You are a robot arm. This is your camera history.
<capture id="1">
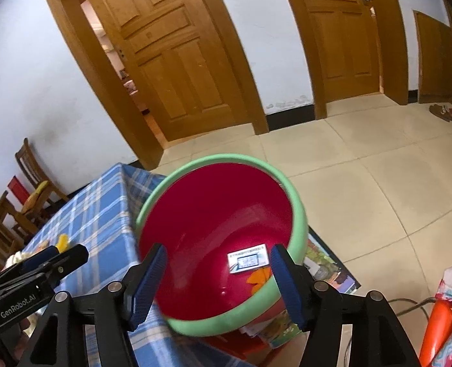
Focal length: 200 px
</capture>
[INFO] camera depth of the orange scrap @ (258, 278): 14.9 inches
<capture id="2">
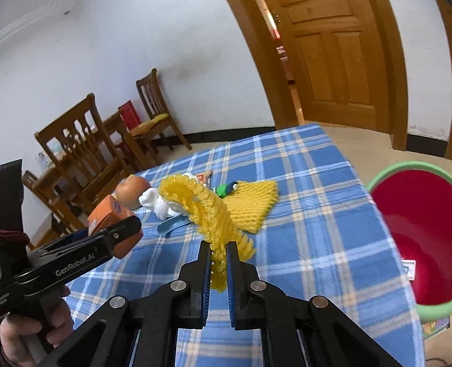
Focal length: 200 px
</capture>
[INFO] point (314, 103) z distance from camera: 56.4 inches
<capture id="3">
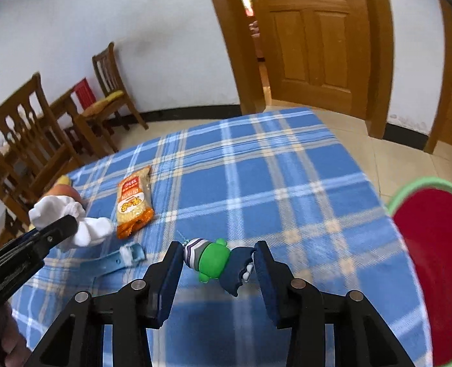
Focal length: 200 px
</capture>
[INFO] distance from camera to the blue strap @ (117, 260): 6.4 inches
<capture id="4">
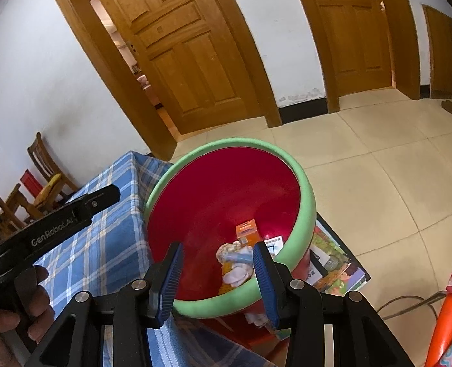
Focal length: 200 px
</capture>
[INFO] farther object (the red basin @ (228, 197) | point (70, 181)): point (70, 181)
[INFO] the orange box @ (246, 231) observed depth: 15.8 inches
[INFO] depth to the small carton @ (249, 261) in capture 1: 16.0 inches
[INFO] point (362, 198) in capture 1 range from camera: 28.7 inches
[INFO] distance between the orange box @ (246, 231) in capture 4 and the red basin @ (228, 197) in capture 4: 3.3 inches
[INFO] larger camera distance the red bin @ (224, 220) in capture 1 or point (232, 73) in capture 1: point (232, 73) in capture 1
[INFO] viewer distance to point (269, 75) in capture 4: 42.0 inches
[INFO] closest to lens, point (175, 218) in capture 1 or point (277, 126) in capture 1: point (175, 218) in capture 1
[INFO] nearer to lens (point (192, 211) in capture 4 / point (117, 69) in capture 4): point (192, 211) in capture 4
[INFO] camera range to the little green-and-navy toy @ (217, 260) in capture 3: 4.1 inches
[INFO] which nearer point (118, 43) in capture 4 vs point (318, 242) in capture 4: point (318, 242) in capture 4
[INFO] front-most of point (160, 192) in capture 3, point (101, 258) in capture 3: point (101, 258) in capture 3
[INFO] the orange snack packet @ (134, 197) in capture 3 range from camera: 8.0 inches
